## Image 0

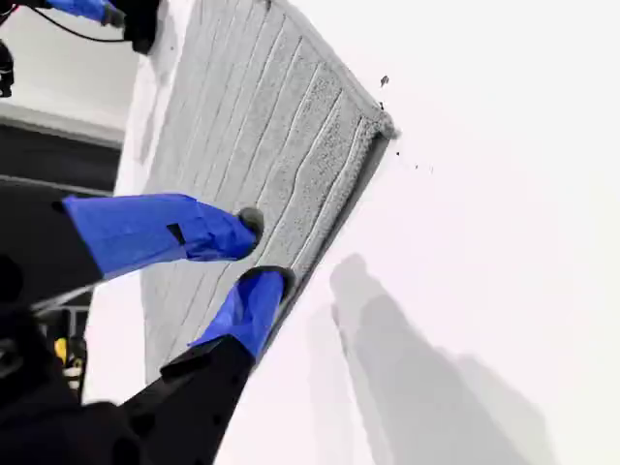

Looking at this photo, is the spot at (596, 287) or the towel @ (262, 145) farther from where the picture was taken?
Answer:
towel @ (262, 145)
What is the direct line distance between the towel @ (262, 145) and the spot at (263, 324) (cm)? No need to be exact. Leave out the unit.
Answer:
13
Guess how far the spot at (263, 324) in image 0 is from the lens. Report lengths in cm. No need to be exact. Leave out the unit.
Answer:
12
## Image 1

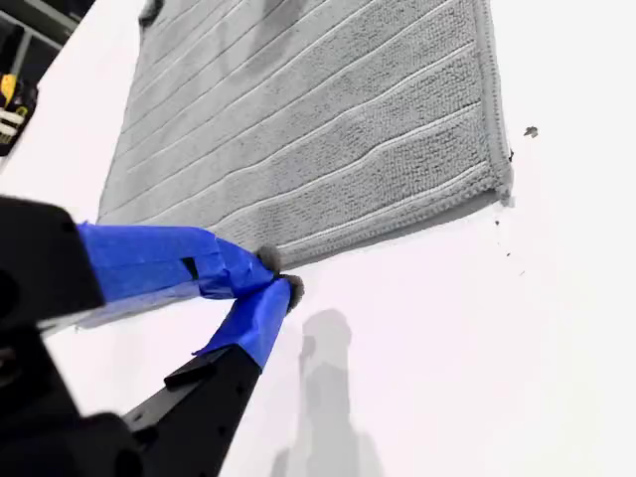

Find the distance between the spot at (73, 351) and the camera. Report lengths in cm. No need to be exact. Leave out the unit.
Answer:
28
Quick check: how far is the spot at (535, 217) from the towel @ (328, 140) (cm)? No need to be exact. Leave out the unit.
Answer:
9
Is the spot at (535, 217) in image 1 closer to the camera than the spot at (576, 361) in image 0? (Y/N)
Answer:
N.
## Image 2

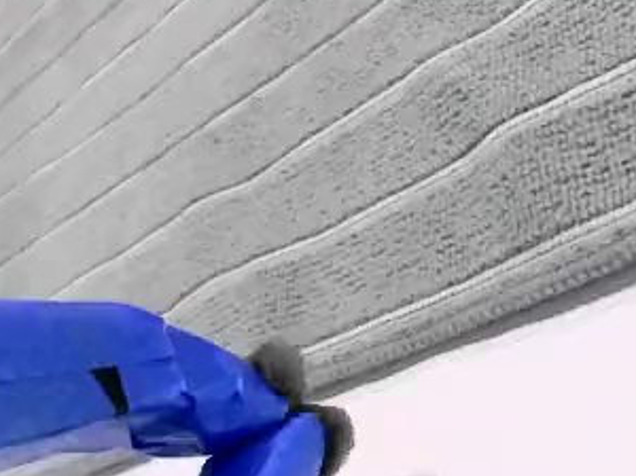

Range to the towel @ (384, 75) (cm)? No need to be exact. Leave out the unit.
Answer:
20
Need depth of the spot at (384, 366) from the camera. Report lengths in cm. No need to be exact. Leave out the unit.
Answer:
17
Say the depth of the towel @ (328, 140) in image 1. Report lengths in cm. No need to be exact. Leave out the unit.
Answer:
19
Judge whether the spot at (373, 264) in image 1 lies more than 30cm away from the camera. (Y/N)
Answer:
N.
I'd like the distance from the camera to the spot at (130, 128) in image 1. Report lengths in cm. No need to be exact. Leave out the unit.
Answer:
35
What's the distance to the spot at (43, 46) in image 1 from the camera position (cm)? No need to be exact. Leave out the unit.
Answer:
226
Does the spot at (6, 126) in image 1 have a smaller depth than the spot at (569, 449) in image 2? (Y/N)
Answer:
N.
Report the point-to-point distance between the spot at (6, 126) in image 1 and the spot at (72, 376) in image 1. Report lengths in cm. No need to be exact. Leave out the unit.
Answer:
63
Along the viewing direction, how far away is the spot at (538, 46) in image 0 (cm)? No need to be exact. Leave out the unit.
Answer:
11
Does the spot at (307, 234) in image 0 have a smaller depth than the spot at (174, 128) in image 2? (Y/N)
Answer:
Y.
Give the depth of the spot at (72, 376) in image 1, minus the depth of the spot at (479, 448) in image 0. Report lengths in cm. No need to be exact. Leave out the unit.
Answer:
17
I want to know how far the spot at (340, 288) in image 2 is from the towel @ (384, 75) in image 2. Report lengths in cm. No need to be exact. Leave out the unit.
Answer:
5
